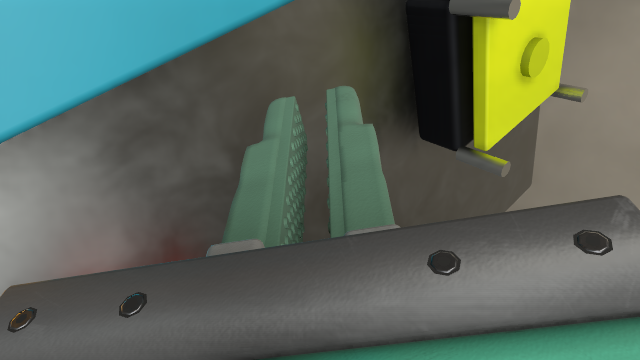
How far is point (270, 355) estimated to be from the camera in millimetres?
55

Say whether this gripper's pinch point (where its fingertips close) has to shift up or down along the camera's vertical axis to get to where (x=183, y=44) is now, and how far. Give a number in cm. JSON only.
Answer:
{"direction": "up", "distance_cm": 3.5}

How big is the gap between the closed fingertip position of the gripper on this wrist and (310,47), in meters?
0.183

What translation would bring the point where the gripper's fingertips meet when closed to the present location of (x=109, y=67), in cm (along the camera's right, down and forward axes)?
(-8.3, -2.1, 0.9)

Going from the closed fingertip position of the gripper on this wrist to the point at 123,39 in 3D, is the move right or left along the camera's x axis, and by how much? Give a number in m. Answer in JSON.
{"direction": "left", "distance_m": 0.077}

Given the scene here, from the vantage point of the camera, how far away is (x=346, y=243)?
0.218 ft

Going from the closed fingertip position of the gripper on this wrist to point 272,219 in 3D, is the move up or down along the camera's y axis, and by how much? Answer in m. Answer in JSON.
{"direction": "down", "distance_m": 0.034}

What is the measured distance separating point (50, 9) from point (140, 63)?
34 millimetres

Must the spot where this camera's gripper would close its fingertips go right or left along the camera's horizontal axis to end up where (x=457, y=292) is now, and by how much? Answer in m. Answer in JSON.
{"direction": "right", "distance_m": 0.020}

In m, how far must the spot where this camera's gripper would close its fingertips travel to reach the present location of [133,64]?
0.080

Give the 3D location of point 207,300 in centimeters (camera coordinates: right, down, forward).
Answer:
(-1.8, 1.9, 6.3)

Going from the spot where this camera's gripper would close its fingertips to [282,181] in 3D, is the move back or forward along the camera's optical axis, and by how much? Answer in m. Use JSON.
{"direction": "back", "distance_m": 0.045}

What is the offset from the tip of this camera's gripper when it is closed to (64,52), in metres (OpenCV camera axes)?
(-0.094, -0.023, -0.002)

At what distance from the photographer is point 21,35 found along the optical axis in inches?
5.47

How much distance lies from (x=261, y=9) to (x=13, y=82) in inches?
4.16

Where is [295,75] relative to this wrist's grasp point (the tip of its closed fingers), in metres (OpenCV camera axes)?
(-0.018, -0.059, 0.166)

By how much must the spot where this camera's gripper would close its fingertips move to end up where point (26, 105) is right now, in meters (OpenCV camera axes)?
(-0.107, -0.003, -0.004)

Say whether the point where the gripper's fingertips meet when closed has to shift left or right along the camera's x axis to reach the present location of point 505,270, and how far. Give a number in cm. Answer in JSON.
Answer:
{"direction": "right", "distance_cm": 2.7}

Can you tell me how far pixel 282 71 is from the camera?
30.7cm

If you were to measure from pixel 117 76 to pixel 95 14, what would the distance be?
24 mm
